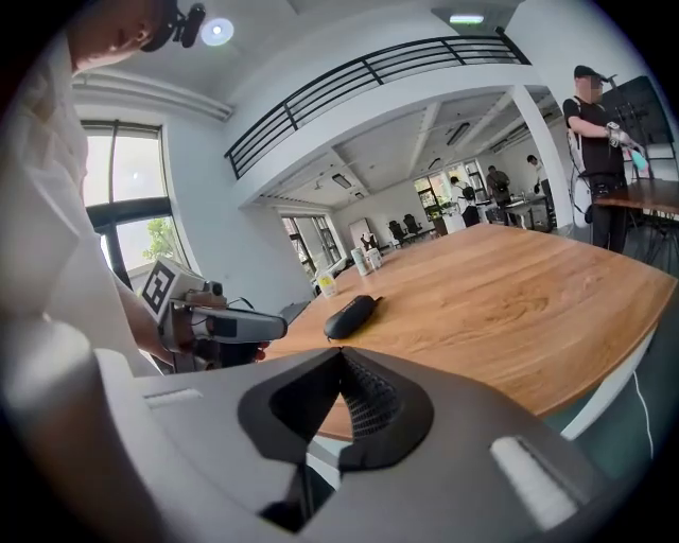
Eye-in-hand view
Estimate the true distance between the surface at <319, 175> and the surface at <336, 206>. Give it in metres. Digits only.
2.08

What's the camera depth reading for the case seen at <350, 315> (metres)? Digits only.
0.38

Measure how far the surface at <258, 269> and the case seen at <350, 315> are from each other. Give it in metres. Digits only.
2.75

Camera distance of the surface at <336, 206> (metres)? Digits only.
5.34

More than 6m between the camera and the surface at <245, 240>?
no

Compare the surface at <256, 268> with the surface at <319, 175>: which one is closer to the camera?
surface at <256, 268>

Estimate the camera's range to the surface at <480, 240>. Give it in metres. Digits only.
0.55

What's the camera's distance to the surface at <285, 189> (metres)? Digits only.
3.32

